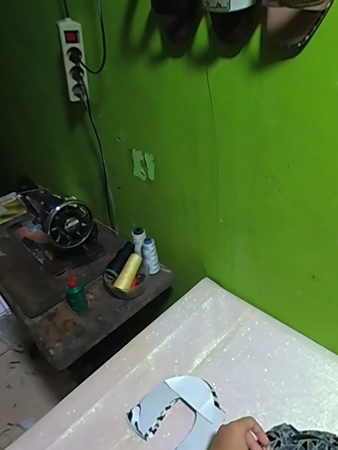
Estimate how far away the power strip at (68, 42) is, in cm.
77.9
